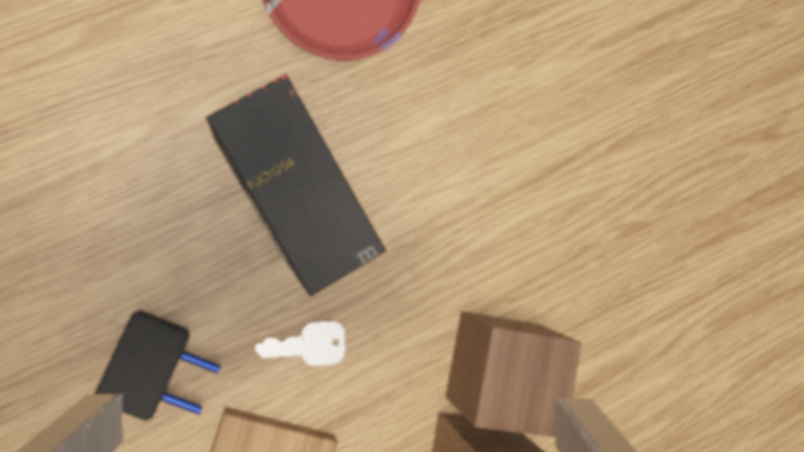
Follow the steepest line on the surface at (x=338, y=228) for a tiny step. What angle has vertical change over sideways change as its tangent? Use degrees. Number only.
0

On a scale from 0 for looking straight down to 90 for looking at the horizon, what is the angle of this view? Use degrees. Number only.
14

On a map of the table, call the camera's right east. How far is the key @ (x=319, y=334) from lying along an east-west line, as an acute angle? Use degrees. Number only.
1

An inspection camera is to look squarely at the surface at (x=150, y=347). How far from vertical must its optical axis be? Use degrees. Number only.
0

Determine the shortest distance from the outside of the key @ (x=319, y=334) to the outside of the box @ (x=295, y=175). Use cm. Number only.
2.9

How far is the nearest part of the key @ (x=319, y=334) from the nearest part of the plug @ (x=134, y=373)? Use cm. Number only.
1.7

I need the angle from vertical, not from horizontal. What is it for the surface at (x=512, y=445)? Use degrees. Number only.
0

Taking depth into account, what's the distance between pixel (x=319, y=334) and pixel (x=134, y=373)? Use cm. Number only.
8.1

